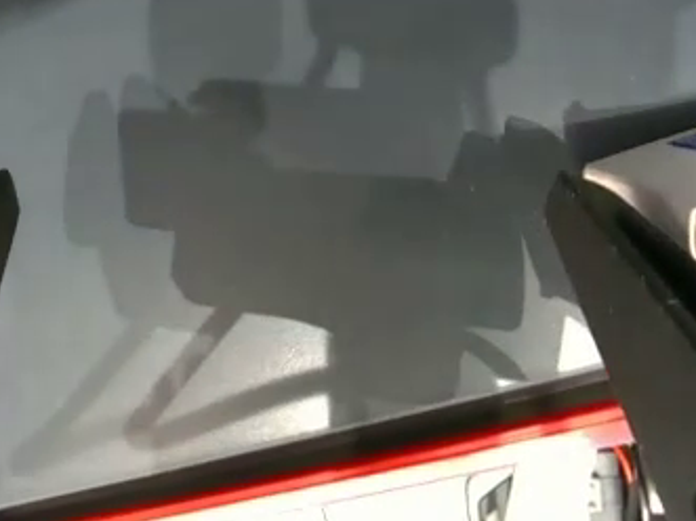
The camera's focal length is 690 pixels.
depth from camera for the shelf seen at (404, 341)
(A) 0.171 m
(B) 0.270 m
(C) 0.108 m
A
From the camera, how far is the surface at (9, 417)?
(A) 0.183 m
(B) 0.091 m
A
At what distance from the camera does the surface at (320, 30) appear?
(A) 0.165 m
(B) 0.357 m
A
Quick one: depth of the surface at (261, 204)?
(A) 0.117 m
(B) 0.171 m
B
